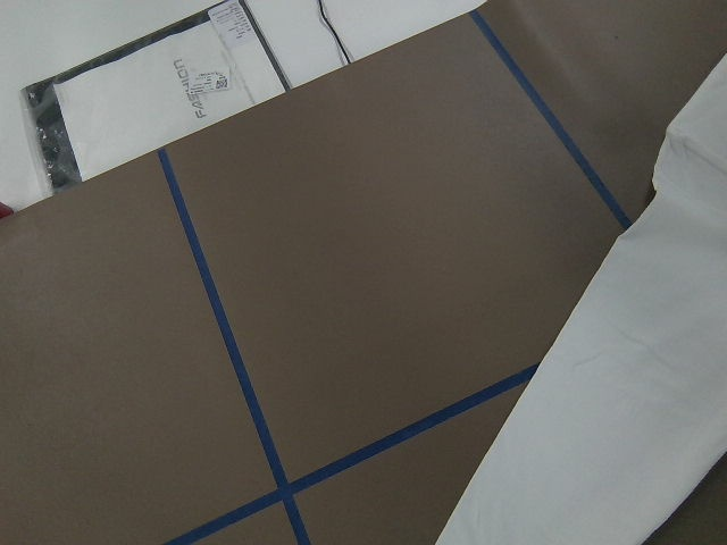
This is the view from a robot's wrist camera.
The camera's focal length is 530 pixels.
distant one of the point at (551,57), the point at (568,457):
point at (551,57)
distant one of the point at (520,425), the point at (64,126):
point at (64,126)
Distance (the point at (551,57), the point at (520,425)) (meters):
0.404
range the point at (64,126) to the point at (285,392) (meters):
0.550
the point at (646,161) z distance from camera (meters):
0.538
distance camera to the point at (726,119) (meters):
0.542
